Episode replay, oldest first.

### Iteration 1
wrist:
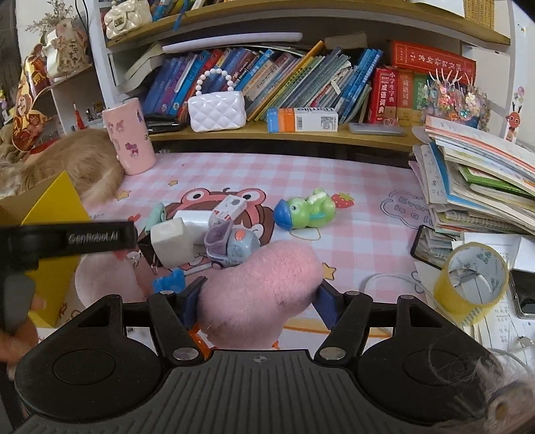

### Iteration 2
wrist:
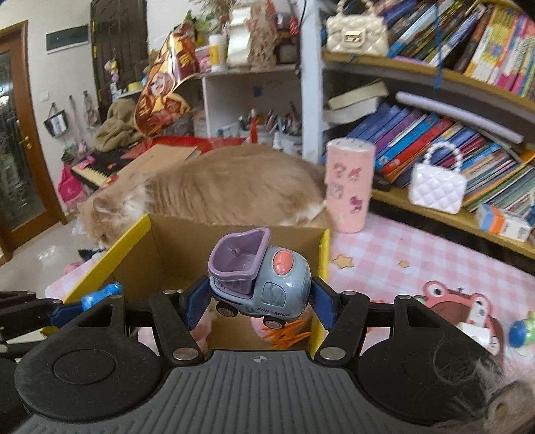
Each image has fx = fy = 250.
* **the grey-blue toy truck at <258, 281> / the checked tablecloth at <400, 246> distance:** 15.3 inches
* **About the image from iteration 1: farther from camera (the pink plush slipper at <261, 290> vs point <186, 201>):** point <186, 201>
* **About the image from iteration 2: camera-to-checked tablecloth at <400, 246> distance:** 15.9 inches
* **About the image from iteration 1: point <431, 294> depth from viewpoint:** 8.7 inches
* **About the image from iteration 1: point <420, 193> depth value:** 14.2 inches
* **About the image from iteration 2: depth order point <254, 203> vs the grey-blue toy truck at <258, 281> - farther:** point <254, 203>
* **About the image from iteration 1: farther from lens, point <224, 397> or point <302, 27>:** point <302, 27>
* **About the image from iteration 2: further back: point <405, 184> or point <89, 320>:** point <405, 184>
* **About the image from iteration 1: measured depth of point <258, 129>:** 19.9 inches
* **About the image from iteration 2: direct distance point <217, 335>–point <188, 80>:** 32.0 inches
